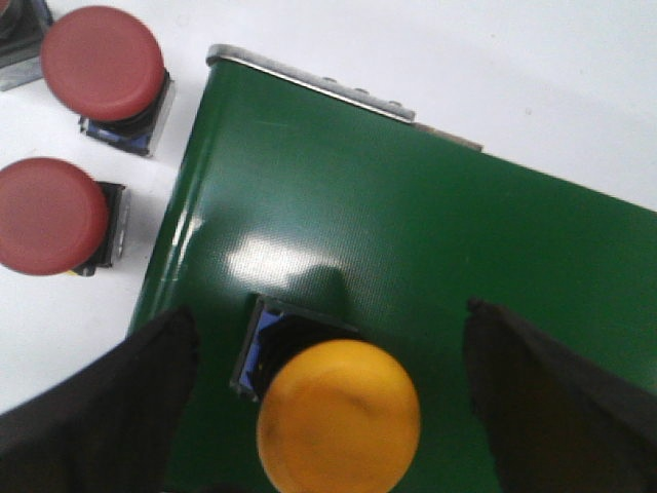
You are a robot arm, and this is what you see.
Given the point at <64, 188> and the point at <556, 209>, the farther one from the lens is the point at <556, 209>.
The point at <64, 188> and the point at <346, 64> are 6.1 inches apart.
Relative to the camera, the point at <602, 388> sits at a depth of 3.0 inches.
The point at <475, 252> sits 8.1 inches from the camera.
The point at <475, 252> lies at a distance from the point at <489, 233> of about 0.4 inches.
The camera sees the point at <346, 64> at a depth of 10.4 inches.
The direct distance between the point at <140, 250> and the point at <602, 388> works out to 8.2 inches.
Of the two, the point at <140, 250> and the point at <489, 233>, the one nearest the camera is the point at <489, 233>.
